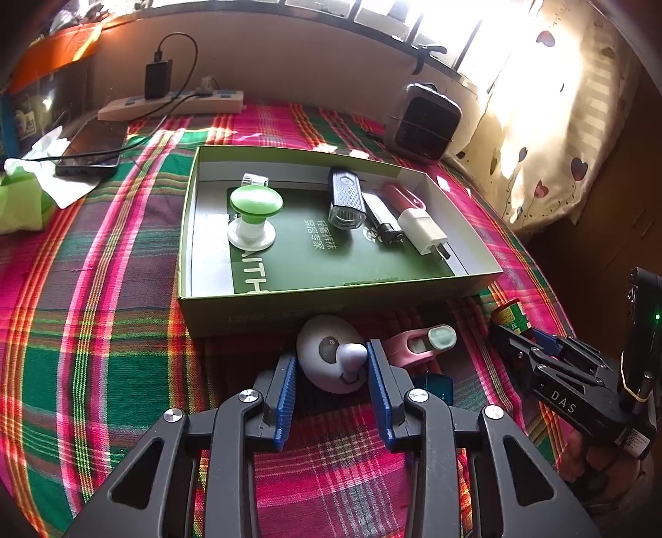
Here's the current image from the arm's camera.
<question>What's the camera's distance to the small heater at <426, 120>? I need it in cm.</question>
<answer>~33.4 cm</answer>
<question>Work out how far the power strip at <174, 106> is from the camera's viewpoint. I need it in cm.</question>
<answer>~26.6 cm</answer>
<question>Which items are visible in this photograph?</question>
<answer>The photograph shows a shallow box holding several small objects, a plaid cloth, a power strip, a patterned curtain and gripper jaws.</answer>
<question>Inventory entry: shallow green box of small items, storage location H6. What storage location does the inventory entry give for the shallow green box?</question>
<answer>Location H6.</answer>
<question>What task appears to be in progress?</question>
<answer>Placing small items into a box.</answer>
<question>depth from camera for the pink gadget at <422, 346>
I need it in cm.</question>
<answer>~13.9 cm</answer>
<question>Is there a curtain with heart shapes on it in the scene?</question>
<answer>Yes, there is.</answer>
